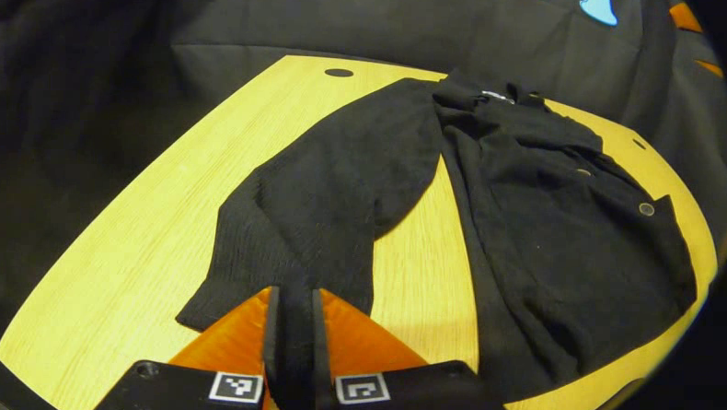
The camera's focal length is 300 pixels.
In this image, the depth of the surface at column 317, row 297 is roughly 0.130 meters.
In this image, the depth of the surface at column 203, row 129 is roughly 0.256 meters.
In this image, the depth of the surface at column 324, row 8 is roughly 0.614 meters.
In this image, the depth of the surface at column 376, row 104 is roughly 0.345 meters.
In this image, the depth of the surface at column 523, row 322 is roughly 0.141 meters.
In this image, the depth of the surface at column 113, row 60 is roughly 0.355 meters.
